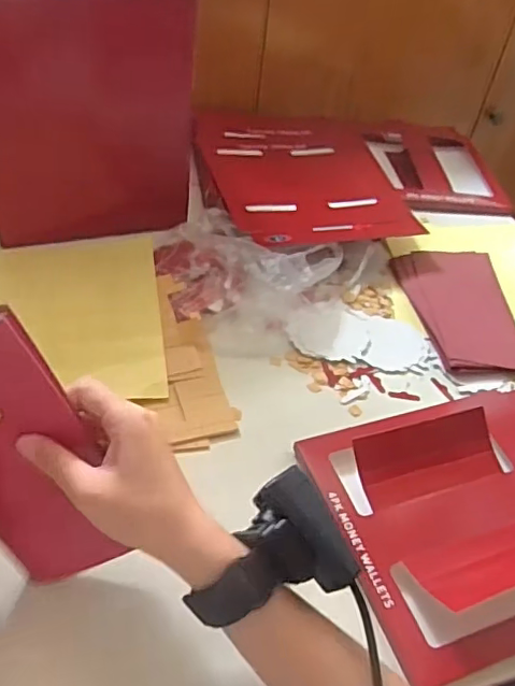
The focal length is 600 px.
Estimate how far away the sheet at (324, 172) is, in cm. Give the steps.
Edges: (198, 117), (423, 233)
Real span ≈ 31.3 cm
Apparent span = √((423 - 198)² + (233 - 117)²) = 253 px
Distance = focal length · real span / apparent span = 600 · 31.3 / 253 = 74.2 cm
